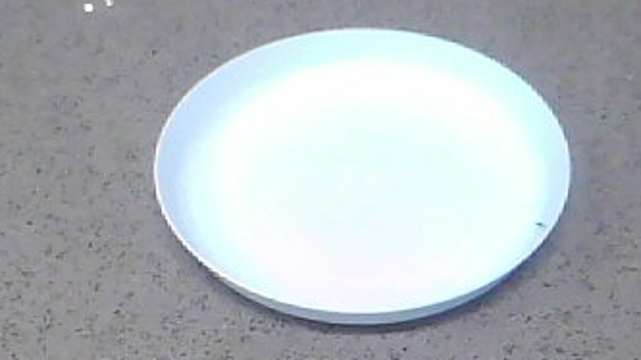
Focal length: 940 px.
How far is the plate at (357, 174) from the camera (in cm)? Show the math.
Real size ≈ 18.1 cm
Edge pixels: (156, 177), (568, 177)
Apparent size = 568 - 156 = 412 px
Distance = focal length * real size / apparent size = 940 * 18.1 / 412 = 41.3 cm
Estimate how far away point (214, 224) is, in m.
0.42
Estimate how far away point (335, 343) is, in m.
0.38
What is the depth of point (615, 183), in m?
0.44
